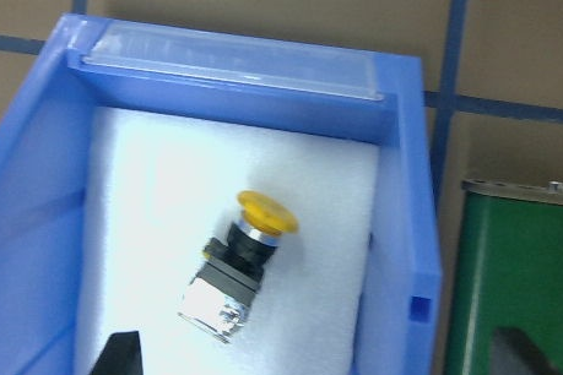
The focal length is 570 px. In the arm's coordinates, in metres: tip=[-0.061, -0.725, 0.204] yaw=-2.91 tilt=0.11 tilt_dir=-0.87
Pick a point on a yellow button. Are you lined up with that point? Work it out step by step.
Yellow button: pixel (265, 213)
Going straight down, the gripper lands at: (305, 231)
Error right in the image ≈ -0.021 m
Error up in the image ≈ 0.015 m
Image right, in the arm's axes = (cos(yaw), sin(yaw)) = (cos(-2.91), sin(-2.91)) = (-0.973, -0.230)
Image up, in the arm's axes = (-sin(yaw), cos(yaw)) = (0.230, -0.973)
Move = error right * image right + error up * image up = -0.021 * (-0.973, -0.230) + 0.015 * (0.230, -0.973) = (0.024, -0.010) m
New position = tip + move = (-0.061, -0.725) + (0.024, -0.010) = (-0.037, -0.735) m
Length of the move = sqrt(0.024^2 + (-0.010)^2) = 0.026 m
Lined up (within 0.02 m)? 0.026 >= 0.02, so no
